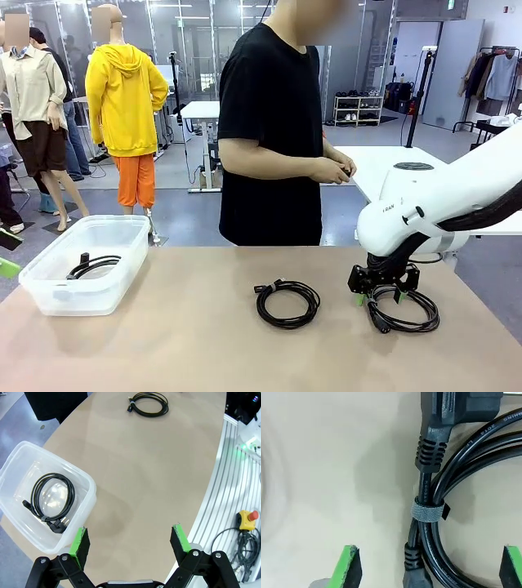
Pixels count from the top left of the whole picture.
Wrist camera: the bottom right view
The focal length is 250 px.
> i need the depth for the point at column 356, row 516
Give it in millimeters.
It's 176 millimeters away.
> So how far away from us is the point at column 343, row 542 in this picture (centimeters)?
About 18.6 centimeters.
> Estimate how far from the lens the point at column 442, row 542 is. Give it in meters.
Roughly 0.175 meters.
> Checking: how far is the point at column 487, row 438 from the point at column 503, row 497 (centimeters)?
Roughly 4.4 centimeters.
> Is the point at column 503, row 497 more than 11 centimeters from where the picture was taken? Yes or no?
yes
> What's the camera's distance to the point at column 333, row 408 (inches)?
6.0 inches from the camera.
